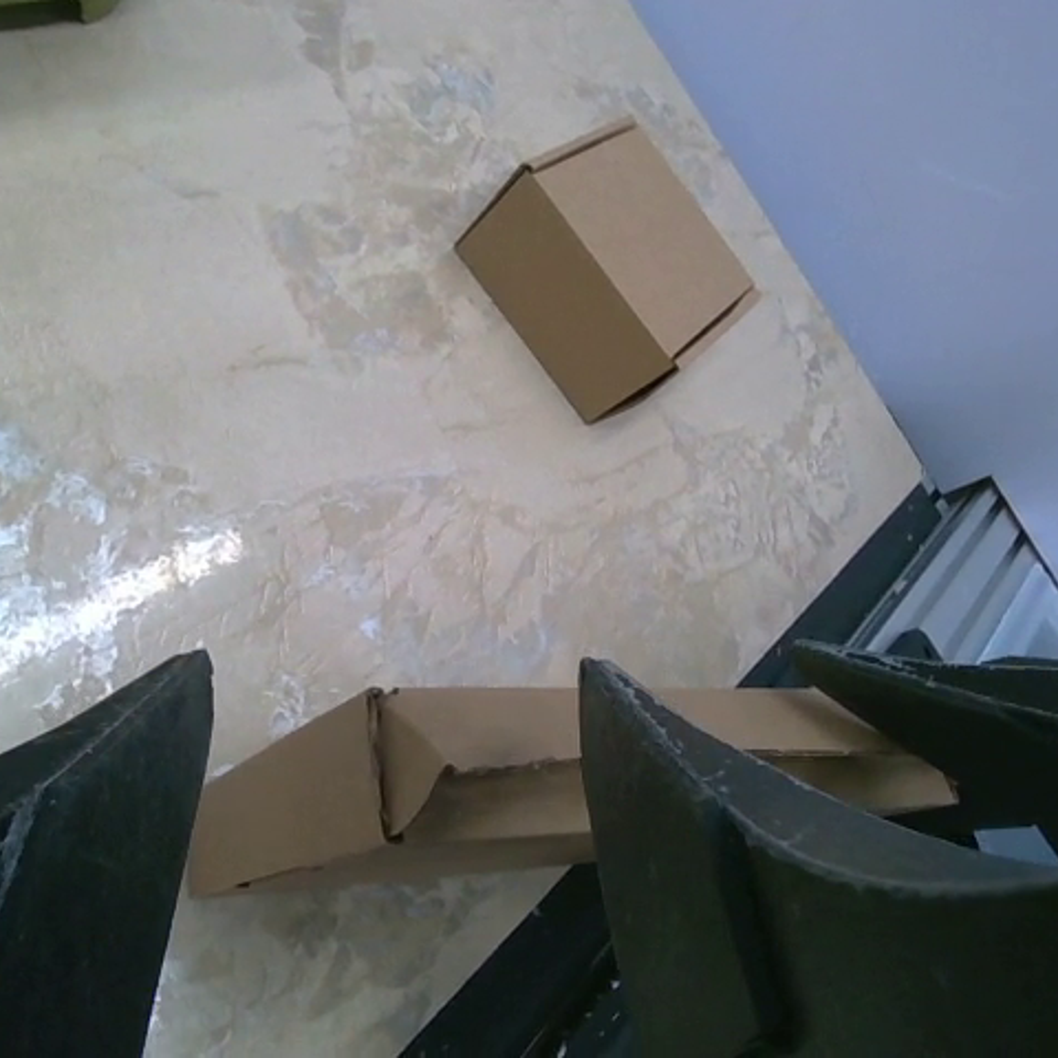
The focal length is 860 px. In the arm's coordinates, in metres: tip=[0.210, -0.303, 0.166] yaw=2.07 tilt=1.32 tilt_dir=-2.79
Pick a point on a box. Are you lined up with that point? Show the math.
Box: pixel (404, 783)
Spot straight below the gripper: (169, 794)
Gap right in the picture ≈ 0.014 m
Gap up in the picture ≈ -0.013 m
Picture right, in the arm's axes = (cos(yaw), sin(yaw)) = (cos(2.07), sin(2.07)) = (-0.479, 0.878)
Picture up, in the arm's axes = (-sin(yaw), cos(yaw)) = (-0.878, -0.479)
Move = gap right × picture right + gap up × picture up = 0.014 × (-0.479, 0.878) + (-0.013) × (-0.878, -0.479) = (0.005, 0.019) m
Goal = tip + move = (0.210, -0.303) + (0.005, 0.019) = (0.215, -0.284) m
Distance to move = √(0.005² + 0.019²) = 0.01965 m
Lined up (within 0.02 m)? 0.01965 < 0.02, so yes
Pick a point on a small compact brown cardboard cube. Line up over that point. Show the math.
Small compact brown cardboard cube: pixel (594, 252)
Spot straight below the gripper: (169, 794)
Gap right in the picture ≈ 0.139 m
Gap up in the picture ≈ 0.233 m
Picture right, in the arm's axes = (cos(yaw), sin(yaw)) = (cos(2.07), sin(2.07)) = (-0.479, 0.878)
Picture up, in the arm's axes = (-sin(yaw), cos(yaw)) = (-0.878, -0.479)
Move = gap right × picture right + gap up × picture up = 0.139 × (-0.479, 0.878) + 0.233 × (-0.878, -0.479) = (-0.271, 0.010) m
Goal = tip + move = (0.210, -0.303) + (-0.271, 0.010) = (-0.061, -0.293) m
Distance to move = √((-0.271)² + 0.010²) = 0.271 m
Lined up before the move (within 0.02 m)? 0.271 ≥ 0.02, so no
